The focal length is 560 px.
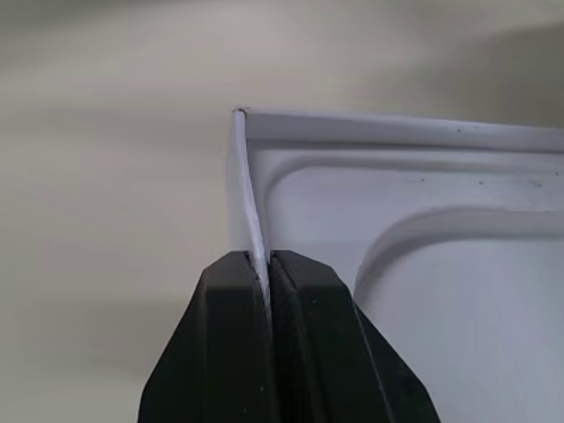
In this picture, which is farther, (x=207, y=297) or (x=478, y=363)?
(x=478, y=363)

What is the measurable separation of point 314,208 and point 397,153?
0.026 m

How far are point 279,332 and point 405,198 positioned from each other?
56 millimetres

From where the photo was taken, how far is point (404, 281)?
0.112 meters

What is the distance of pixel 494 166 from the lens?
13.3 centimetres

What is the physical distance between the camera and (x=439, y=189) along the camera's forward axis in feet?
0.414

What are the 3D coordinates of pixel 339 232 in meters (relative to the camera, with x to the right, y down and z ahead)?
(0.011, 0.004, 0.111)

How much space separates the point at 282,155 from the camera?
120mm

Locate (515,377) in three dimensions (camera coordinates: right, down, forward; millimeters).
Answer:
(43, 31, 107)

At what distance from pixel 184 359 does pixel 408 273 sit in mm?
59

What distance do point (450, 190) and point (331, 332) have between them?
6.8 cm

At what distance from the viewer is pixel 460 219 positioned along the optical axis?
12.4 centimetres

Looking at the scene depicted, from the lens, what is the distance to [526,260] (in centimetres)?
12.3

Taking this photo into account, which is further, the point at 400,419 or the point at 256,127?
the point at 256,127

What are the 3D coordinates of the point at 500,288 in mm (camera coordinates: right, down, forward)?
(44, 16, 117)

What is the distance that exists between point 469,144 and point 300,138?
1.57 inches

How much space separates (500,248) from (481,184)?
1.6 cm

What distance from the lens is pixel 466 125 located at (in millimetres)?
132

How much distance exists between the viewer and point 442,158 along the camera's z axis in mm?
130

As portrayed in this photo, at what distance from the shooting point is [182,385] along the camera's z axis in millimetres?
64

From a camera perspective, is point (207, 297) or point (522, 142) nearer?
point (207, 297)
